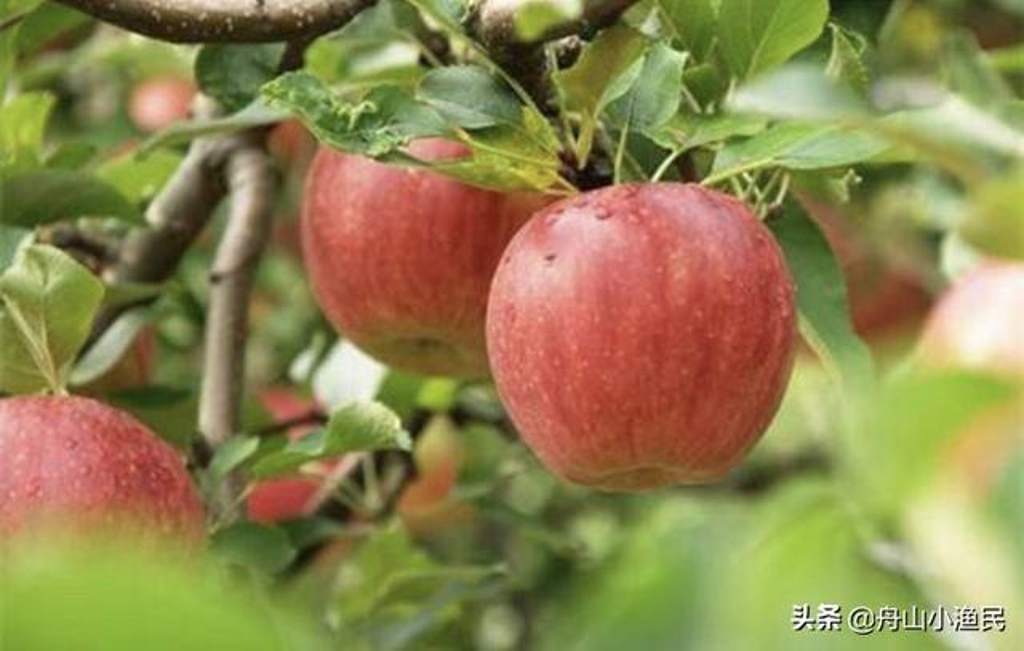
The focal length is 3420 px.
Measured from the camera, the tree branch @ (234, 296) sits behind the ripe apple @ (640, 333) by 0.26 metres.
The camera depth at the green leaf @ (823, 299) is 1.00 metres.
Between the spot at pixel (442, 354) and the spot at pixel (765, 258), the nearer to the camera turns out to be the spot at pixel (765, 258).
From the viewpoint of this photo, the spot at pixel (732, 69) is 0.95 metres away.
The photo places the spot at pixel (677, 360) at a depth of 0.90 metres.
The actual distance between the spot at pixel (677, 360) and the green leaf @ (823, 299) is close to 0.11 metres.
